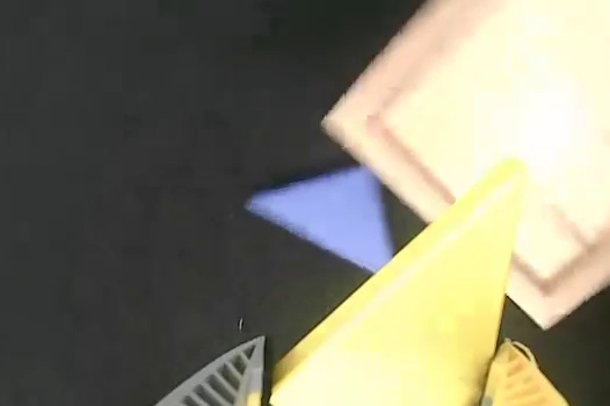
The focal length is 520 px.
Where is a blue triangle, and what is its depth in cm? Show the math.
Position in the image: (332, 210)
Edges: (313, 242), (350, 168)
Size in the image = √((350 − 313)² + (242 − 168)²) = 83 px
Physical size ≈ 3.3 cm
Depth = focal length × physical size / size in the image = 520 × 3.3 / 83 = 20.7 cm
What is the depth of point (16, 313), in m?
0.238
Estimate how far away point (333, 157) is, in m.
0.201
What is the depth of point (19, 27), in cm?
19.2
